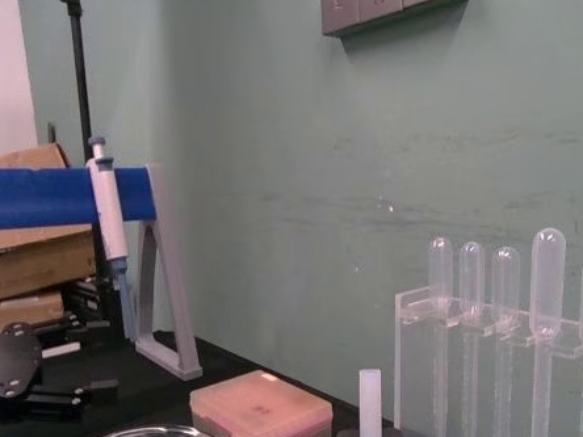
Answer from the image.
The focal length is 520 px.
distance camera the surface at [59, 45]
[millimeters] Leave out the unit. 2108
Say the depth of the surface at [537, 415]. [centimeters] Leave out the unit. 23.9
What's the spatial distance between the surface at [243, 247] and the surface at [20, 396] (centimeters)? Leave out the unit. 85.4
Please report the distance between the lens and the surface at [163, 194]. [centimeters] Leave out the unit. 68.5
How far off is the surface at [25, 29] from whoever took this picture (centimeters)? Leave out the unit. 240.3
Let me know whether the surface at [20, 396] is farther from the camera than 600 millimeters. no
